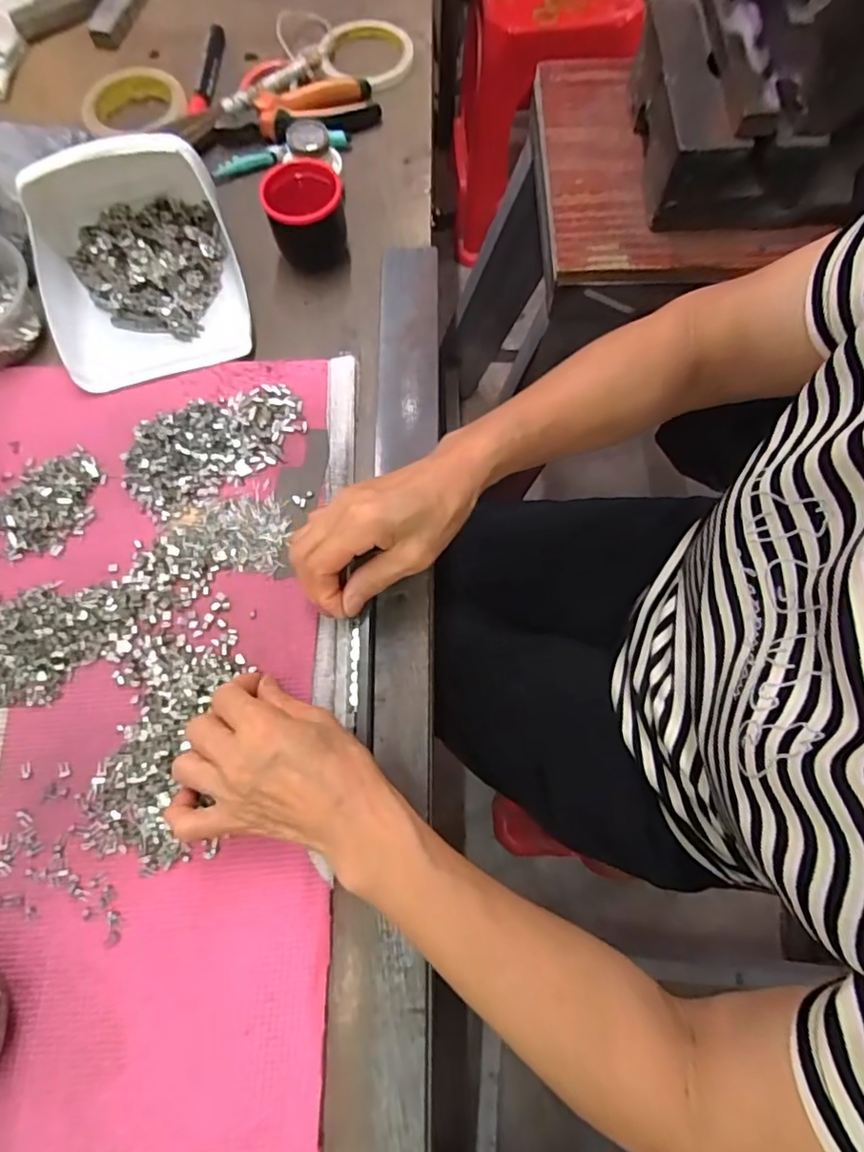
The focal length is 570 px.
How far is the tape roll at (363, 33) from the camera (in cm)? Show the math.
Opposite edges: (322, 58), (413, 57)
Actual span: about 9.5 cm
Span in pixels = sqrt((413 - 322)^2 + (58 - 57)^2) = 91 px
Depth = focal length * actual span / span in pixels = 570 * 9.5 / 91 = 59.5 cm
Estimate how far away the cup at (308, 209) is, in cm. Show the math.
Opposite edges: (302, 158), (303, 273)
Actual span: about 9.8 cm
Span in pixels = sqrt((303 - 302)^2 + (273 - 158)^2) = 115 px
Depth = focal length * actual span / span in pixels = 570 * 9.8 / 115 = 48.6 cm
